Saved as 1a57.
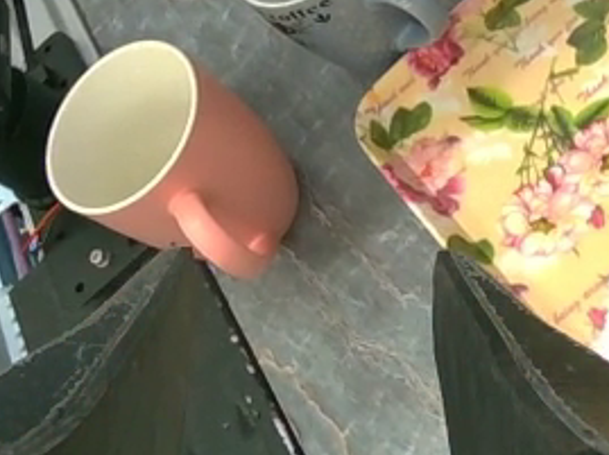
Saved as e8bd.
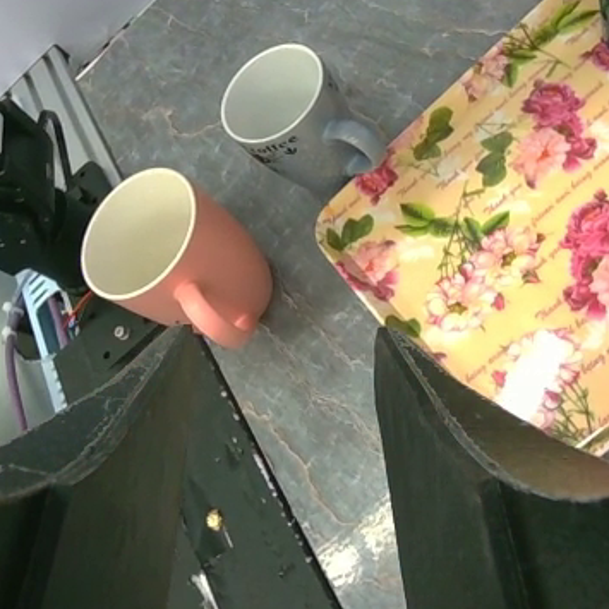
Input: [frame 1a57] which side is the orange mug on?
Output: Left.
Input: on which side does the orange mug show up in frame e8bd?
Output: Left.
